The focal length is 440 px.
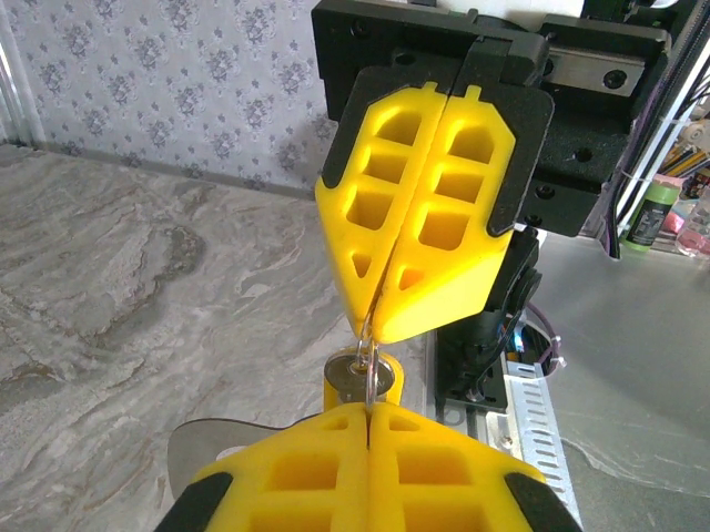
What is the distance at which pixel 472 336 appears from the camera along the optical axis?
1.475 feet

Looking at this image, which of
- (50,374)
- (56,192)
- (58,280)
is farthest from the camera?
(56,192)

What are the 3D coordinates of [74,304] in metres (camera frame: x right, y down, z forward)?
(-0.301, 0.040, 0.454)

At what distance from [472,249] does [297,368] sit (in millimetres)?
355

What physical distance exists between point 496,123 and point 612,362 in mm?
486

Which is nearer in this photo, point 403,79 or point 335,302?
point 403,79

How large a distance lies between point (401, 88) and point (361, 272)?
1.99 inches

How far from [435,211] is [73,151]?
0.905m

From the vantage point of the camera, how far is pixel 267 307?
0.491 metres

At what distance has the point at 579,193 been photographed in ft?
0.477

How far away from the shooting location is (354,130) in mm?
114

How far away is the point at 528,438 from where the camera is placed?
1.318 ft

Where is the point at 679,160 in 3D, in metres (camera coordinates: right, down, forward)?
(0.493, -0.165, 0.665)

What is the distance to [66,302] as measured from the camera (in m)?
0.455

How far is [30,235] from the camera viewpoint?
21.03 inches

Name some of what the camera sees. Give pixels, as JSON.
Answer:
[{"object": "keyring", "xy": [367, 357]}]

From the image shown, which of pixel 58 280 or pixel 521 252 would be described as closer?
pixel 521 252

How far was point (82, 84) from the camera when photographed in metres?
0.721
